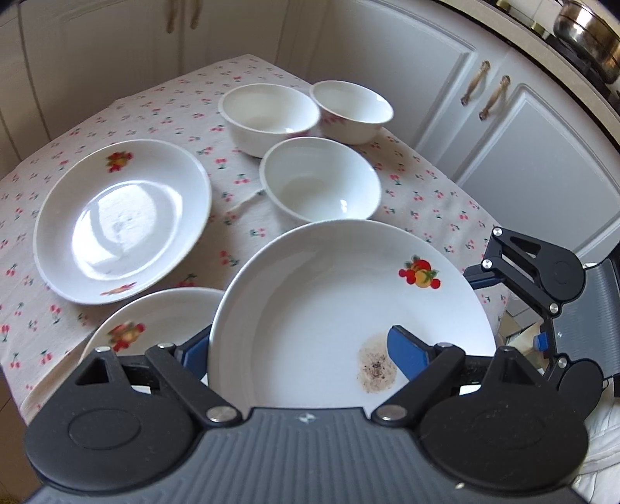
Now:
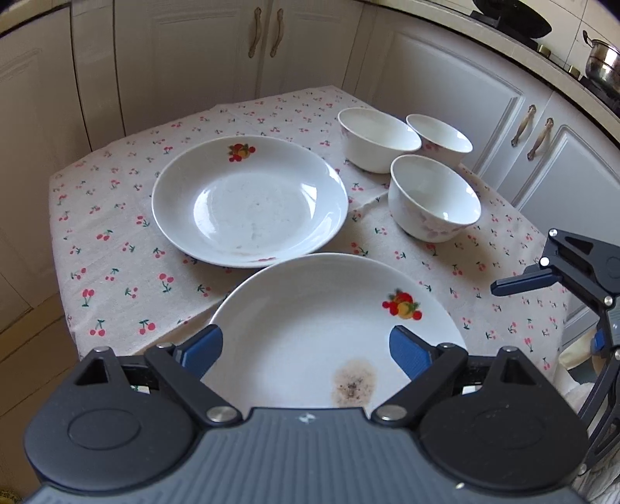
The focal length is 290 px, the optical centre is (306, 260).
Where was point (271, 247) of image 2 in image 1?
[136, 268]
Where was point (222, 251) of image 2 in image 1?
[94, 279]
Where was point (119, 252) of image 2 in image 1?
[22, 286]
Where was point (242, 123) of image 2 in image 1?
[135, 120]
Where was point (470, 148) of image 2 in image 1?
[389, 116]
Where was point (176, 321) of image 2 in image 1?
[64, 351]
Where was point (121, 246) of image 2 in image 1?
[23, 280]
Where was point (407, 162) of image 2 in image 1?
[292, 146]
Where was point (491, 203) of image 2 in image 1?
[418, 177]
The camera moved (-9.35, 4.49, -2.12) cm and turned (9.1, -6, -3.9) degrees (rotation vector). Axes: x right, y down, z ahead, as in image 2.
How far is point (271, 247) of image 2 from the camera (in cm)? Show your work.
Match in image 1: (136, 268)
Lens distortion: too large to triangulate
Depth by eye ≈ 25.0 cm
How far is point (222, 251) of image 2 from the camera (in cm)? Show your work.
Match in image 1: (94, 279)
Lens distortion: too large to triangulate
Depth by eye ≈ 23.6 cm
